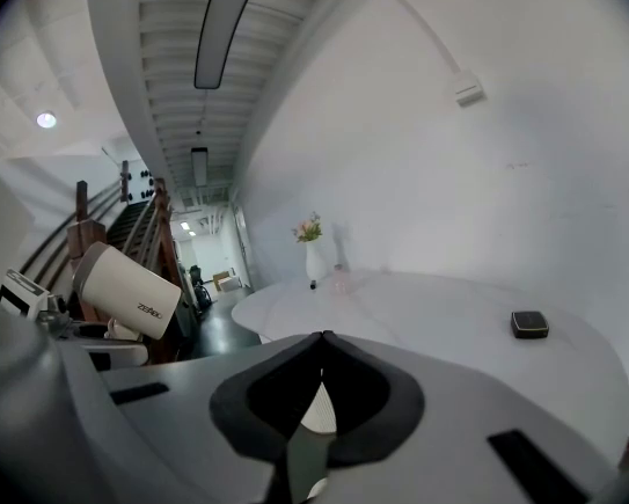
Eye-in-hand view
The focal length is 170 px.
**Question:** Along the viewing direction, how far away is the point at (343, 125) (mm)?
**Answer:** Maybe 712 mm.

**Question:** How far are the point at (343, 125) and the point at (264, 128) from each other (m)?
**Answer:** It comes to 1.107 m.

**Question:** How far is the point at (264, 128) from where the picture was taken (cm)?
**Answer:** 142.5 cm or so.

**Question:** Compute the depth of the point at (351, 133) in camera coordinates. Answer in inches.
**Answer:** I'd estimate 27.2 in.

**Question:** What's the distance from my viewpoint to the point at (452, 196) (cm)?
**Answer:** 43.9 cm from the camera.

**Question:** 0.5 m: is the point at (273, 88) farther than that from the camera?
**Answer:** Yep

